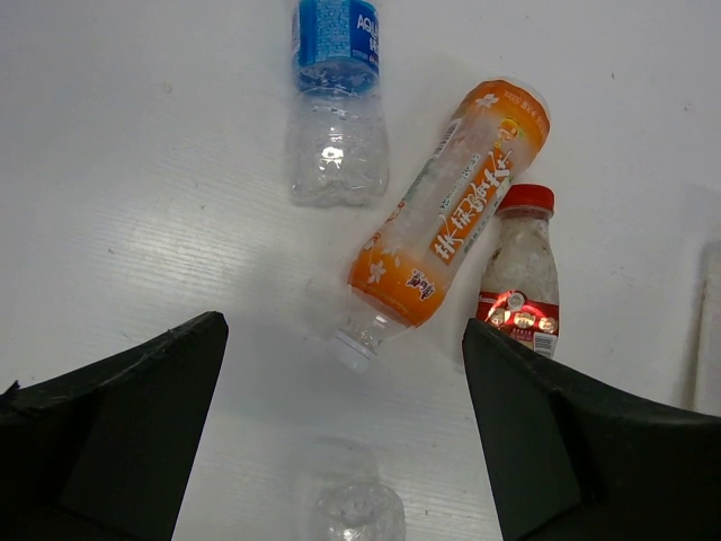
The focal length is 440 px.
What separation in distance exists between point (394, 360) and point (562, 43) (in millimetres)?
294

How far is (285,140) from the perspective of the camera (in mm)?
307

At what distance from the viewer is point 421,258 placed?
26.7 cm

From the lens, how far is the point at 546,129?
0.297 m

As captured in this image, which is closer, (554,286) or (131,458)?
(131,458)

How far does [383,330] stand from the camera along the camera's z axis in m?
0.283

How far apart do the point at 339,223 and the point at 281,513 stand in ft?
0.682

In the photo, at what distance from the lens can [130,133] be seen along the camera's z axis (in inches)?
11.32

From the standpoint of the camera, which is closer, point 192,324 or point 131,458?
point 131,458

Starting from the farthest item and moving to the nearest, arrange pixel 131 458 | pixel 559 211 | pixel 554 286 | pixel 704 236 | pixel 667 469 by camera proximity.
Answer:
pixel 704 236 → pixel 559 211 → pixel 554 286 → pixel 131 458 → pixel 667 469

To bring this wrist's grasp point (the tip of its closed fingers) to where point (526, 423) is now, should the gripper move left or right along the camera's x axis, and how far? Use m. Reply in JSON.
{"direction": "right", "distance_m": 0.041}

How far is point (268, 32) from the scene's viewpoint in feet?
1.009

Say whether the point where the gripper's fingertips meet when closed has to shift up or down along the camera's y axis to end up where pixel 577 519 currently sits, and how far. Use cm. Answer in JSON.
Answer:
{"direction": "down", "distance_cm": 2.4}

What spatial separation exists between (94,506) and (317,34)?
261 mm

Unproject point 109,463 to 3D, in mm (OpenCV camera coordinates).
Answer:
(-48, 36, 84)

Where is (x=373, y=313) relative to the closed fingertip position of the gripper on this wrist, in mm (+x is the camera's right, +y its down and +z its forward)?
(14, 8, 131)

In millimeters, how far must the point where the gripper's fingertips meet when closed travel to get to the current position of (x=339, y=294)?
169

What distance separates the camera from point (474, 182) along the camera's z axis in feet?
0.909

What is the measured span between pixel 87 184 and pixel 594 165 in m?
0.383

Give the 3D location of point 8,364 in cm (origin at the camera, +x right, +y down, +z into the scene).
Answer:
(-21.8, 5.6, 27.1)

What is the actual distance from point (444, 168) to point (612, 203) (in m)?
0.184

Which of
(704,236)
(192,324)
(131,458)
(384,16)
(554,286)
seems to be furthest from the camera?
(704,236)

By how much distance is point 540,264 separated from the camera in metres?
0.304

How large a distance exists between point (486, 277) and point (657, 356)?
0.645 feet

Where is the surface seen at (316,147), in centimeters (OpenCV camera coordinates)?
(-2.8, -8.1, 28.0)

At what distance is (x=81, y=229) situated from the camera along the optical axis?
0.281 metres

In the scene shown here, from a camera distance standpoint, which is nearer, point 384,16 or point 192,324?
point 192,324
